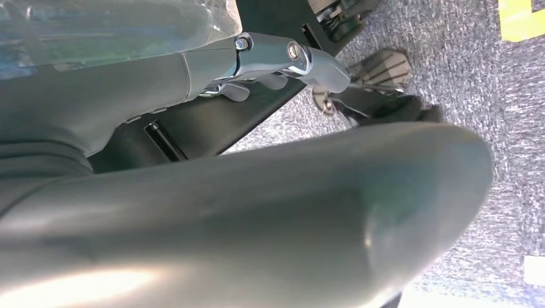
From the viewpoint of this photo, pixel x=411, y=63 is 51cm away.
